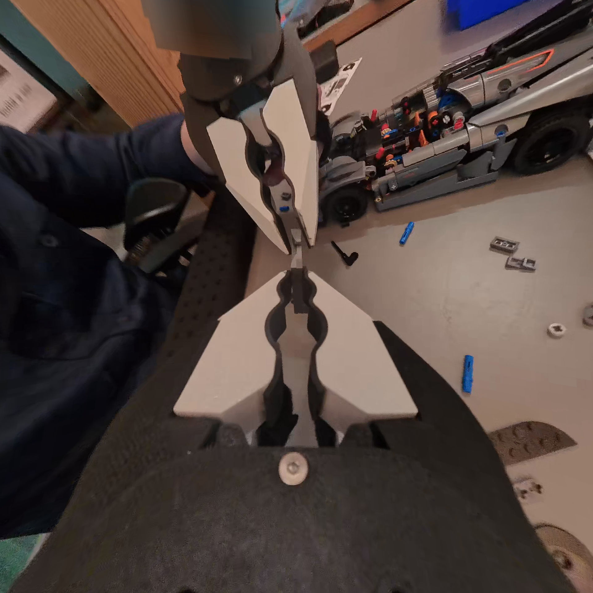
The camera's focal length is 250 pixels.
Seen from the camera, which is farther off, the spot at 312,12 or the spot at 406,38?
the spot at 312,12
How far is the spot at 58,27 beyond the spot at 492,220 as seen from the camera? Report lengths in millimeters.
roughly 264 millimeters
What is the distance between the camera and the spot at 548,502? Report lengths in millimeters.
roughly 126 millimeters
